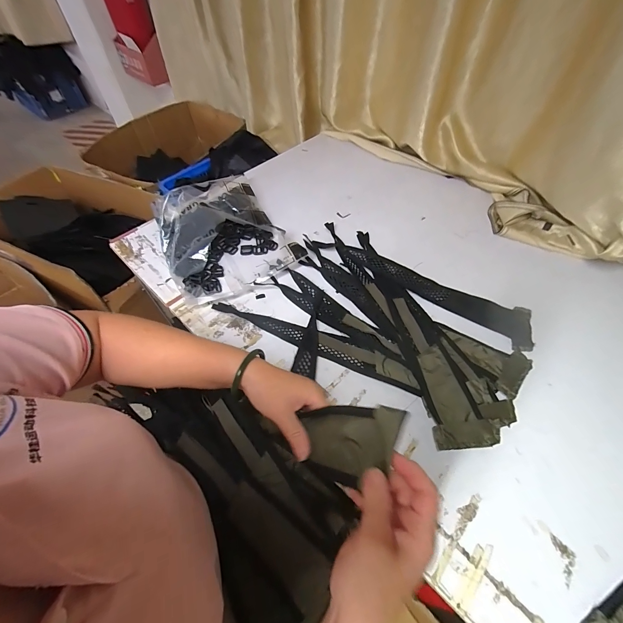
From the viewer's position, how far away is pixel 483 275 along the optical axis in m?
0.66

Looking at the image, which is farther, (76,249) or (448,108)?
(76,249)

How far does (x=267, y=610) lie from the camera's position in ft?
1.14

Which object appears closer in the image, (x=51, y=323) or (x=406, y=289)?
(x=51, y=323)

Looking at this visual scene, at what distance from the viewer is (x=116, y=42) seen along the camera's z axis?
141.5 centimetres

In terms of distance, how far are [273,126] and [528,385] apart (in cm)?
129.0

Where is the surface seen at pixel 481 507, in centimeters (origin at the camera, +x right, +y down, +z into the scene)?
(23.2, 26.8, 41.1)

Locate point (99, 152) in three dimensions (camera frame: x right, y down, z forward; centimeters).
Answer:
(-94.7, -71.1, 134.6)

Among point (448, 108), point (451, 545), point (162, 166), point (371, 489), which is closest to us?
point (371, 489)

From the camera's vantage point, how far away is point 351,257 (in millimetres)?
665

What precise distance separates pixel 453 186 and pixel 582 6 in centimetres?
36.7

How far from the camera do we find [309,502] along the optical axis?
0.41 m

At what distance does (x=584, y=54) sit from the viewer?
51.1 centimetres

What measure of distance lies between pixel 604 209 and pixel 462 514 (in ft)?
1.93

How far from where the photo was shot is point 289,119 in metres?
1.10

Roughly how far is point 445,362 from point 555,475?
0.21m

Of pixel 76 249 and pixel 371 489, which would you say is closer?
pixel 371 489

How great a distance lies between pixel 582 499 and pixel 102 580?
556 millimetres

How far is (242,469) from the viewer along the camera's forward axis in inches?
16.37

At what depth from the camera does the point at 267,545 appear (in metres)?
0.37

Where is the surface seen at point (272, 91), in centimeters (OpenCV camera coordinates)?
(-14.4, -80.7, 110.5)

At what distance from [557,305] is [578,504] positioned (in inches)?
14.19

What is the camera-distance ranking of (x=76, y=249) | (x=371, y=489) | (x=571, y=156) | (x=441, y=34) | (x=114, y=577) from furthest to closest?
(x=76, y=249), (x=441, y=34), (x=571, y=156), (x=371, y=489), (x=114, y=577)
